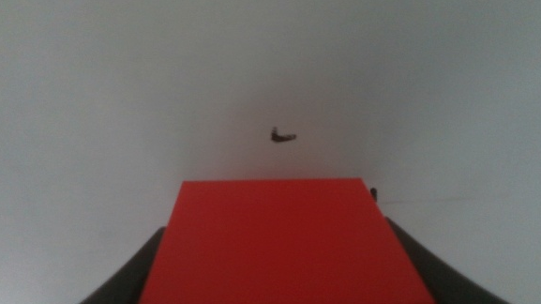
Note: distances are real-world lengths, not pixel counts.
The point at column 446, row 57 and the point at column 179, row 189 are 3.6 inches apart.
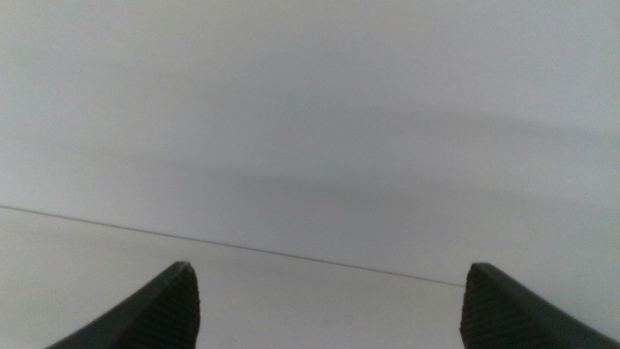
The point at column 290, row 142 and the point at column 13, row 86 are 13.7 inches apart.
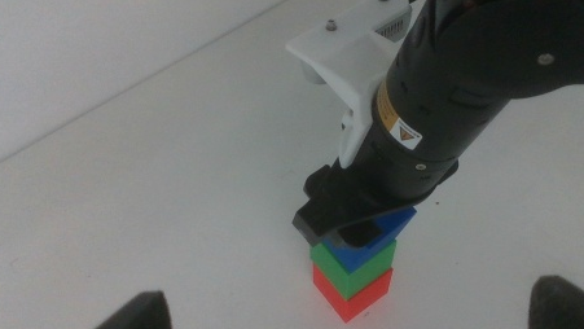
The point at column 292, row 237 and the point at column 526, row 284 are 9.0 inches apart.
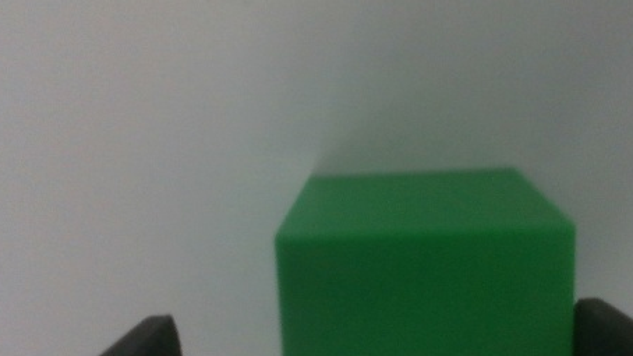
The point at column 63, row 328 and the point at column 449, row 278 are 4.5 inches apart.
